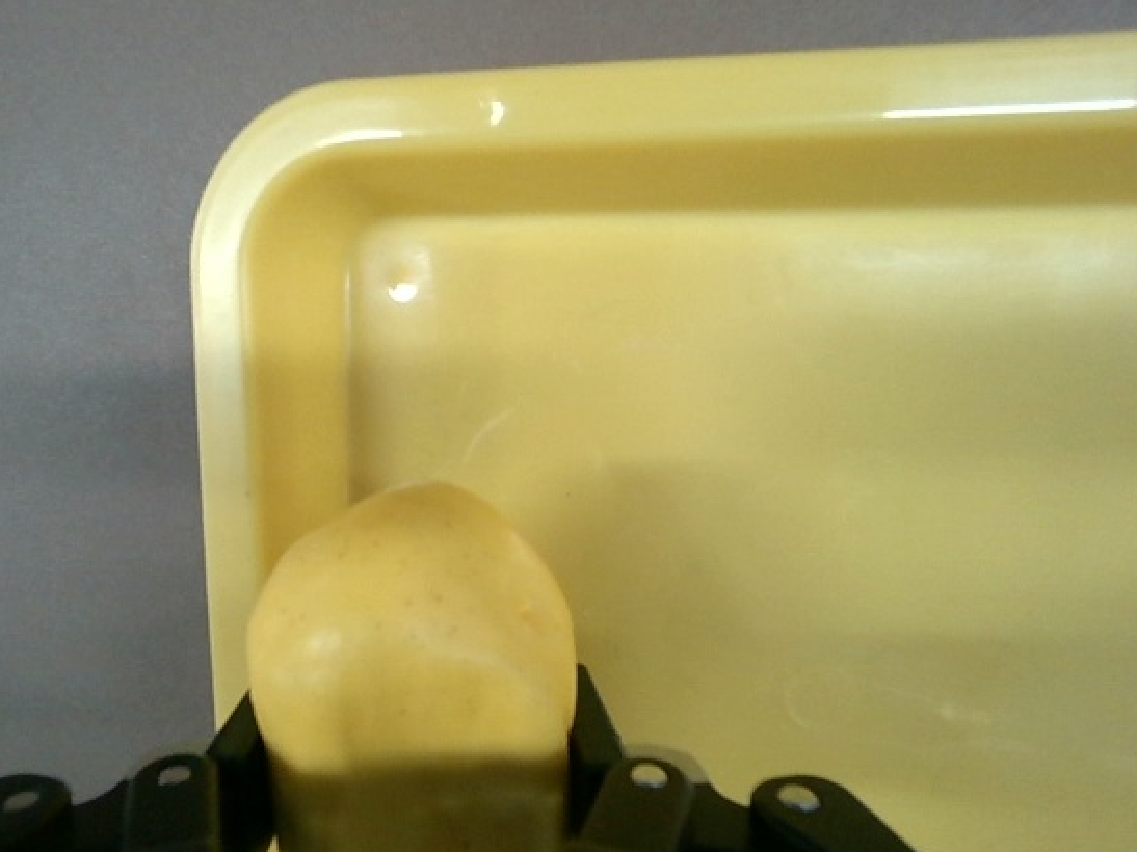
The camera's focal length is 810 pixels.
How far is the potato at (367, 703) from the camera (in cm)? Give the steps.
True size: about 5.2 cm
Endpoints: (252, 703), (574, 703)
Size in pixels = 574 - 252 = 322 px
Distance from the camera = focal length * true size / size in pixels = 810 * 5.2 / 322 = 13.1 cm
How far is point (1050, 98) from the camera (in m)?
0.140
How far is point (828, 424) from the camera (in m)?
0.181
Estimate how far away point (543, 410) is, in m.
0.196
